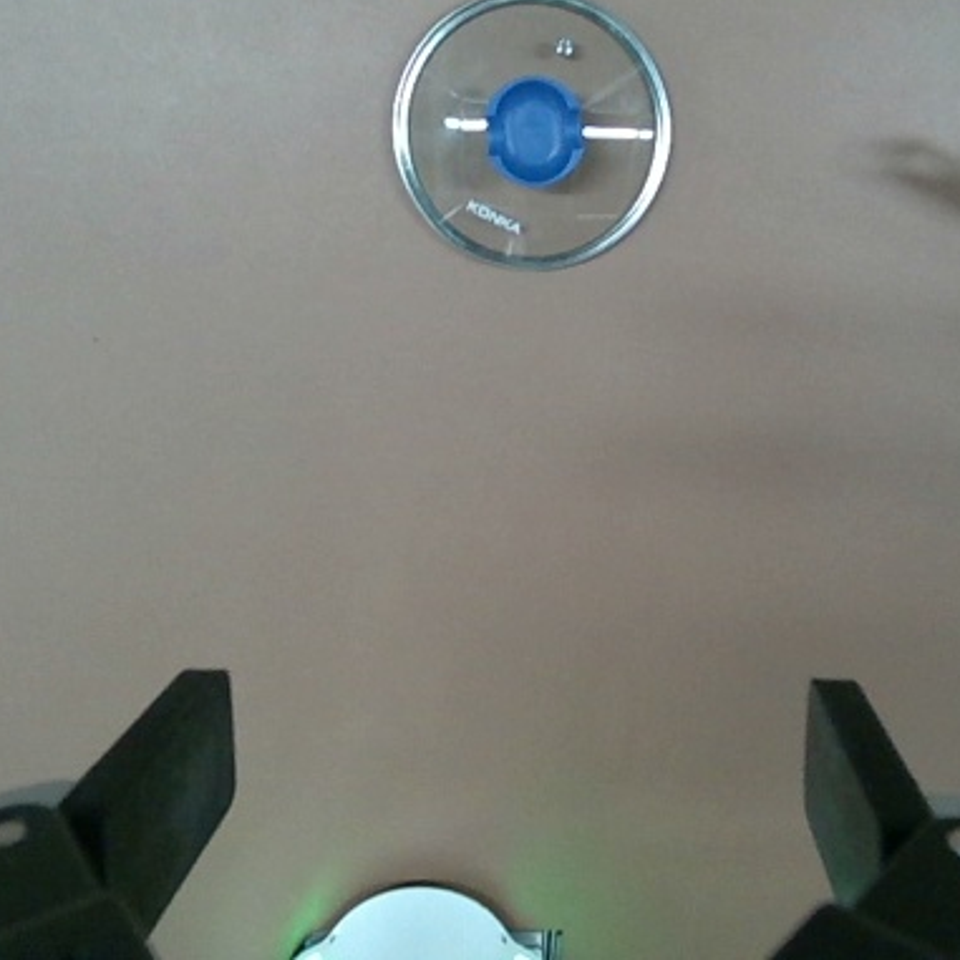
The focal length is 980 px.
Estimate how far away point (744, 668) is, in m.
0.704
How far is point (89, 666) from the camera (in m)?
0.663
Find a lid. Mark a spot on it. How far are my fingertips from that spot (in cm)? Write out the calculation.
Where the fingertips would meet: pixel (521, 735), depth ≈ 16.4 cm
Lid: pixel (532, 109), depth ≈ 56.7 cm
Forward = object depth - fingertip depth = 56.7 - 16.4 = 40.3 cm
Right of the fingertips ≈ -1.8 cm
Down from the fingertips ≈ -21.1 cm
Distance = sqrt(forward^2 + right^2 + down^2) = sqrt(40.3^2 + (-1.8)^2 + (-21.1)^2) = 45.5 cm
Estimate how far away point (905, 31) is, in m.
0.628
